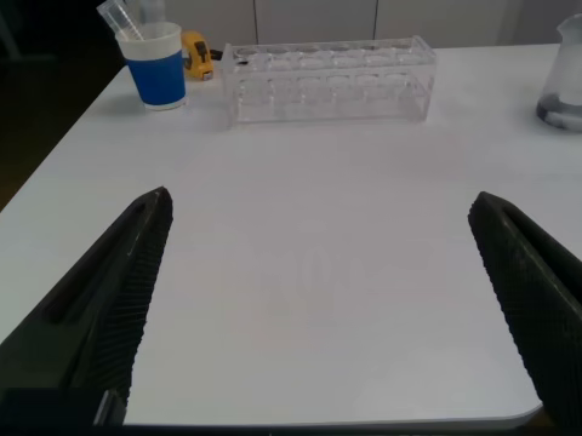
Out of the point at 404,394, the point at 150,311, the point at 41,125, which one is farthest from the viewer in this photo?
the point at 41,125

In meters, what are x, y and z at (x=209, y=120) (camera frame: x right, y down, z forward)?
(-0.101, -0.121, 0.483)

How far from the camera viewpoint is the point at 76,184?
0.390m

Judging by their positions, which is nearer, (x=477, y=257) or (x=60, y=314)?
(x=60, y=314)

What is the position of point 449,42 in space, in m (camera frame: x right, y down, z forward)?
(0.466, -0.517, 1.155)

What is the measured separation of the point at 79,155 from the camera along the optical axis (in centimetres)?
43.2

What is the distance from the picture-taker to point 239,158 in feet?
1.370

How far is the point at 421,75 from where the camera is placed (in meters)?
0.441

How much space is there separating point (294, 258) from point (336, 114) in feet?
0.765

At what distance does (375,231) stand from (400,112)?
0.210m

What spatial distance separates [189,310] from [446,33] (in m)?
1.188

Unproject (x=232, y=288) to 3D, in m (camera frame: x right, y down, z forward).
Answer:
(-0.043, 0.052, 0.286)

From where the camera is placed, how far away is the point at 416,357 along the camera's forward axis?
0.792 ft

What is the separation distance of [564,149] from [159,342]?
0.431 m

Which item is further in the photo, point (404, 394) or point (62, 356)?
point (404, 394)

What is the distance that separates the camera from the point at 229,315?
268 mm

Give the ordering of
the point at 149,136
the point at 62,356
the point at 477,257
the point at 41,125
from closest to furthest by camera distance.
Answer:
the point at 62,356
the point at 477,257
the point at 149,136
the point at 41,125

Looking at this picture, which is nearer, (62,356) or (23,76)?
(62,356)

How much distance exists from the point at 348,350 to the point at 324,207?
0.461ft

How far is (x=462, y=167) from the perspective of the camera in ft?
1.284

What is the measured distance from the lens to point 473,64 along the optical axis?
58.7 cm

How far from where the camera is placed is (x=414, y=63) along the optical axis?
0.432m

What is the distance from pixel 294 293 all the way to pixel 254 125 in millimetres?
256
